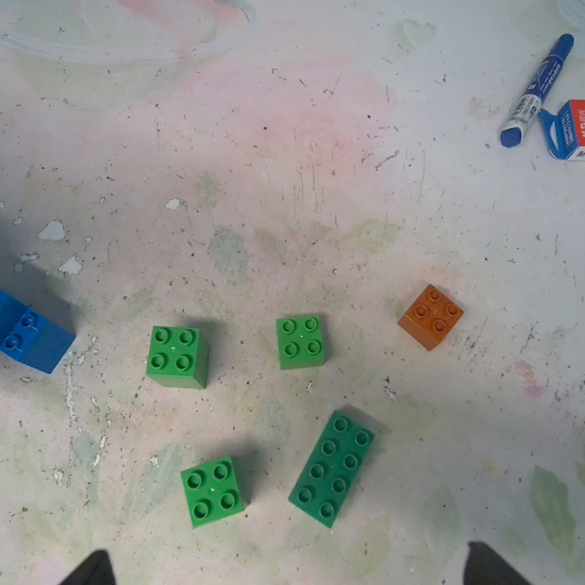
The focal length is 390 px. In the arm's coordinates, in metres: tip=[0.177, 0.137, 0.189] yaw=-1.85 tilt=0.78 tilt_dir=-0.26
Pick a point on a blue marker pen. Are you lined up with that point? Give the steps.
Blue marker pen: at (550, 67)
Spot straight below the gripper: (287, 505)
Gap right in the picture ≈ 0.231 m
Gap up in the picture ≈ 0.335 m
Picture right, in the arm's axes = (cos(yaw), sin(yaw)) = (cos(-1.85), sin(-1.85)) = (-0.276, -0.961)
Picture up, in the arm's axes = (-sin(yaw), cos(yaw)) = (0.961, -0.276)
Move = gap right × picture right + gap up × picture up = 0.231 × (-0.276, -0.961) + 0.335 × (0.961, -0.276) = (0.258, -0.314) m
Goal = tip + move = (0.177, 0.137) + (0.258, -0.314) = (0.435, -0.177) m
Distance to move = √(0.258² + (-0.314)²) = 0.406 m
Lined up (within 0.02 m)? 0.406 ≥ 0.02, so no
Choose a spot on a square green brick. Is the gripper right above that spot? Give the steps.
Square green brick: at (210, 482)
Spot straight below the gripper: (287, 505)
Gap right in the picture ≈ -0.046 m
Gap up in the picture ≈ 0.014 m
Picture right, in the arm's axes = (cos(yaw), sin(yaw)) = (cos(-1.85), sin(-1.85)) = (-0.276, -0.961)
Picture up, in the arm's axes = (-sin(yaw), cos(yaw)) = (0.961, -0.276)
Move = gap right × picture right + gap up × picture up = -0.046 × (-0.276, -0.961) + 0.014 × (0.961, -0.276) = (0.026, 0.040) m
Goal = tip + move = (0.177, 0.137) + (0.026, 0.040) = (0.203, 0.177) m
Distance to move = √(0.026² + 0.040²) = 0.048 m
Lined up (within 0.02 m)? 0.048 ≥ 0.02, so no
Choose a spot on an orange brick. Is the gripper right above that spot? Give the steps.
Orange brick: at (431, 318)
Spot straight below the gripper: (287, 505)
Gap right in the picture ≈ 0.103 m
Gap up in the picture ≈ 0.118 m
Picture right, in the arm's axes = (cos(yaw), sin(yaw)) = (cos(-1.85), sin(-1.85)) = (-0.276, -0.961)
Picture up, in the arm's axes = (-sin(yaw), cos(yaw)) = (0.961, -0.276)
Move = gap right × picture right + gap up × picture up = 0.103 × (-0.276, -0.961) + 0.118 × (0.961, -0.276) = (0.085, -0.132) m
Goal = tip + move = (0.177, 0.137) + (0.085, -0.132) = (0.262, 0.005) m
Distance to move = √(0.085² + (-0.132)²) = 0.157 m
Lined up (within 0.02 m)? 0.157 ≥ 0.02, so no
